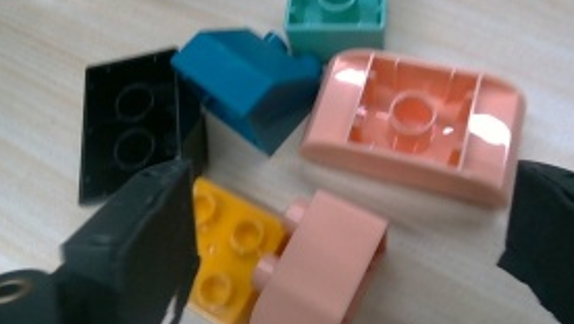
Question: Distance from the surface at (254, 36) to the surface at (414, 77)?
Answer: About 5.5 centimetres.

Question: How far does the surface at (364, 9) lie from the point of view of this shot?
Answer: It's about 14.9 centimetres away.

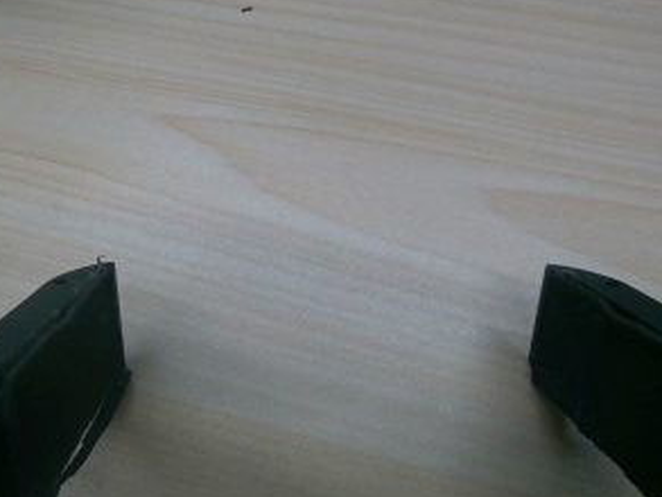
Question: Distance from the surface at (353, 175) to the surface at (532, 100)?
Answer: About 5.7 centimetres.

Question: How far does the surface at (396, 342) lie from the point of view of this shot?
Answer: It's about 10.4 centimetres away.

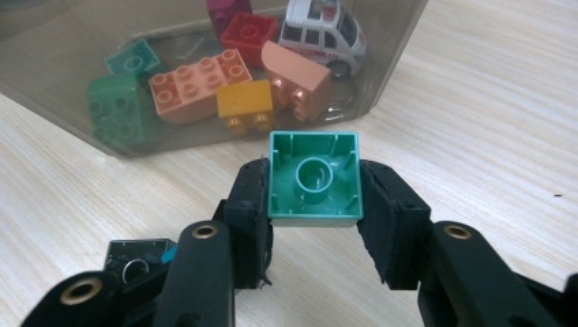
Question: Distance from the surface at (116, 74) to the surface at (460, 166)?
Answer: About 19.3 centimetres.

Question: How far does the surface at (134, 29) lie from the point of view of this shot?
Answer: It's about 10.5 centimetres away.

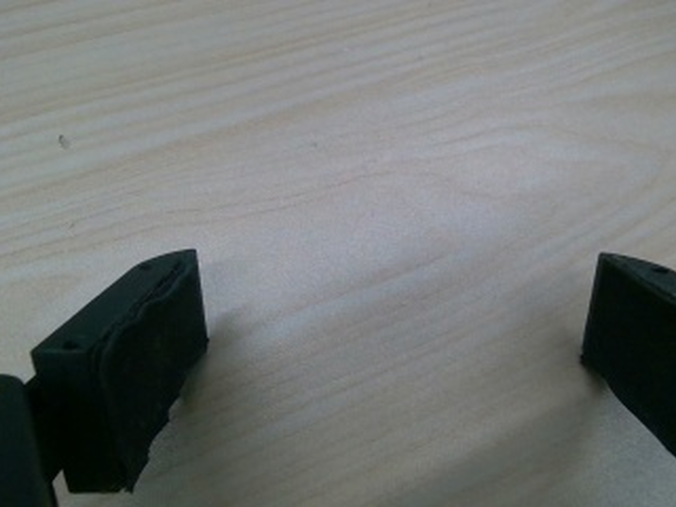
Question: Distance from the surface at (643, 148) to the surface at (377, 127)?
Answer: About 7.5 centimetres.

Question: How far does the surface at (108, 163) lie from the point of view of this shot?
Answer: It's about 12.7 centimetres away.

